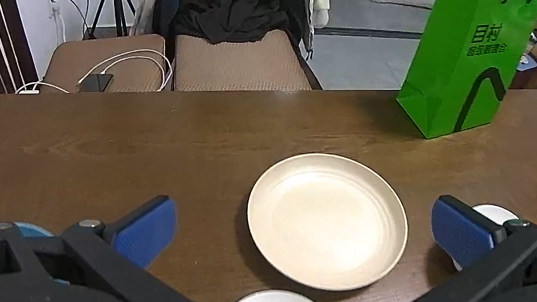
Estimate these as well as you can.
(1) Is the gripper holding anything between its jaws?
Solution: No, it's open and empty.
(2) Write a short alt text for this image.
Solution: Robot gripper reaching over a wooden table set with pale dishes.
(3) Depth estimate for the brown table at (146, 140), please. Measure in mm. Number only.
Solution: 538
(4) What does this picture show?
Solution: A two-jawed gripper with blue pads is held over a brown wooden table with pale dishes and a green bag on it, and chairs stand behind the table.
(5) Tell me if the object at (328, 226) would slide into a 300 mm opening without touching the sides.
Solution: Yes.
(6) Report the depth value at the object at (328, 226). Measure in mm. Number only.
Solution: 481
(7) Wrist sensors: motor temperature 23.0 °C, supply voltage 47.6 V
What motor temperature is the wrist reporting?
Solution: 23.0 °C
